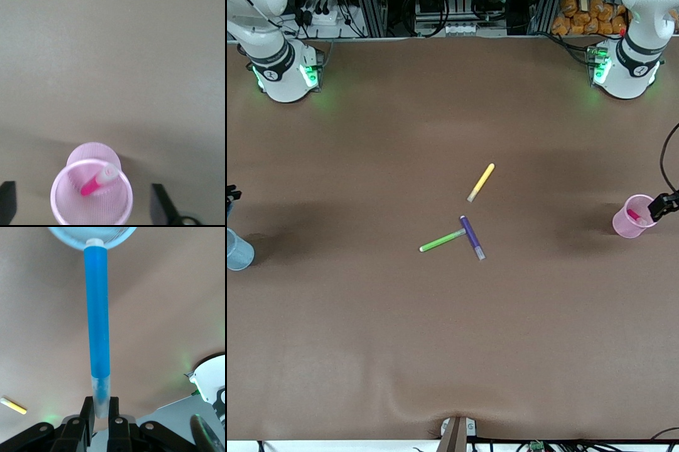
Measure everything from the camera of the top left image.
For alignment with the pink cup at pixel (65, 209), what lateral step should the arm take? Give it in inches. left by 1.2 inches
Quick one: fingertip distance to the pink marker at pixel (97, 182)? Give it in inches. approximately 4.0 inches
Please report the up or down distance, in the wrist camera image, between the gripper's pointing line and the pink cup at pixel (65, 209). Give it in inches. down by 2.7 inches
